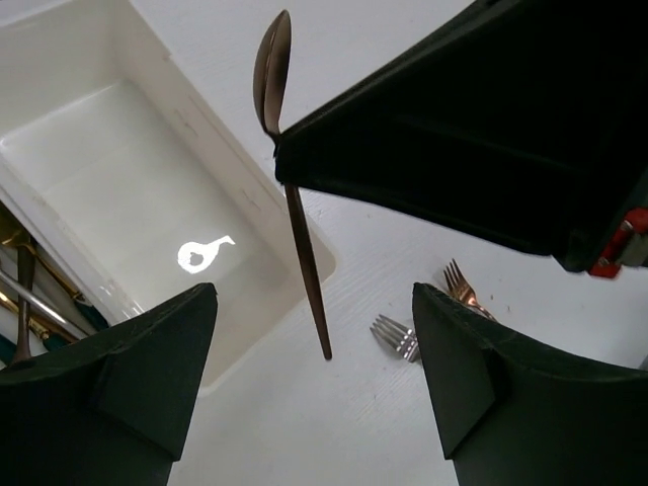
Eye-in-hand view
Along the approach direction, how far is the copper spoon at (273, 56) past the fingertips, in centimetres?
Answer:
2.4 centimetres or so.
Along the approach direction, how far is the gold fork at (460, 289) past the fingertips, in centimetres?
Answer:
15.8 centimetres or so.
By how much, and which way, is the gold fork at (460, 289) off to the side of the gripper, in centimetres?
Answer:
Roughly 15.3 centimetres right.
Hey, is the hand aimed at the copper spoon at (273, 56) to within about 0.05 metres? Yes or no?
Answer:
no
